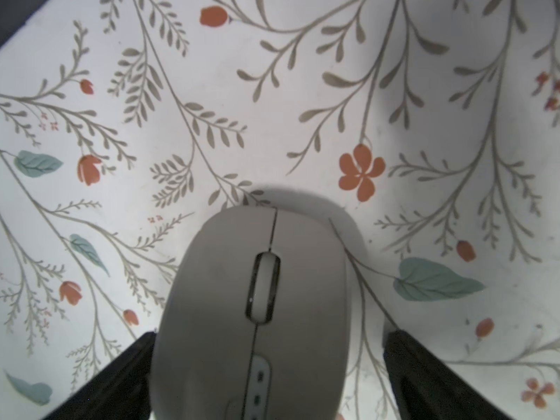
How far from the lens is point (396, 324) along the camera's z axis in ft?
0.326

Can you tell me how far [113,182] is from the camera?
10.2 centimetres

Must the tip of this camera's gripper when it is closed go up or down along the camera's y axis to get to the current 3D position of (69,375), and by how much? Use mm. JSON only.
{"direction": "down", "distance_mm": 29}

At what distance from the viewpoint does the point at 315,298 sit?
0.075m

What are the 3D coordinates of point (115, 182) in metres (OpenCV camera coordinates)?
(-0.073, -0.011, 0.102)

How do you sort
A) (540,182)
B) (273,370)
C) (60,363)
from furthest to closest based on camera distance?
(60,363), (540,182), (273,370)

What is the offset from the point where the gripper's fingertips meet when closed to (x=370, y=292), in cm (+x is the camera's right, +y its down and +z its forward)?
(4.0, -1.8, 0.3)

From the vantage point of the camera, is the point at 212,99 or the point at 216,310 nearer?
the point at 216,310

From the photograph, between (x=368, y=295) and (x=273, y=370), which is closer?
(x=273, y=370)

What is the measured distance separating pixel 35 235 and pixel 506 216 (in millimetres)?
202

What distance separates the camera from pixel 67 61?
0.318 feet

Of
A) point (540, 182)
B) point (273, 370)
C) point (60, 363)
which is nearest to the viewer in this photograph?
point (273, 370)

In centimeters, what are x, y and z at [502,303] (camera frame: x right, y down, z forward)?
(8.6, 3.4, 9.5)

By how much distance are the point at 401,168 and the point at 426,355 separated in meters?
0.061

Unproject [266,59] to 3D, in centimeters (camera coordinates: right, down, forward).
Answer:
(-0.5, -5.4, 9.1)

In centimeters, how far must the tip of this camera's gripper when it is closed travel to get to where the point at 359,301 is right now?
3.9

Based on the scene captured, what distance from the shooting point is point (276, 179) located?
0.096 meters

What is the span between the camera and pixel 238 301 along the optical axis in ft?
0.234

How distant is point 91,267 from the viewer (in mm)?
108

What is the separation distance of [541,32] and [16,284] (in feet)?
0.787

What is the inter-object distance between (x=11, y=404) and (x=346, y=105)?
0.717ft

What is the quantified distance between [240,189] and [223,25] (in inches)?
2.35

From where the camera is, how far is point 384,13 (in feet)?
0.281

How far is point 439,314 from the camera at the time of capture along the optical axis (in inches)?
3.84

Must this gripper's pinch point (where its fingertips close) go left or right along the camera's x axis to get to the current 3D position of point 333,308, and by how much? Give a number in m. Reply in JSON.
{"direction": "right", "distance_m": 0.020}

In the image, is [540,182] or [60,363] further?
[60,363]
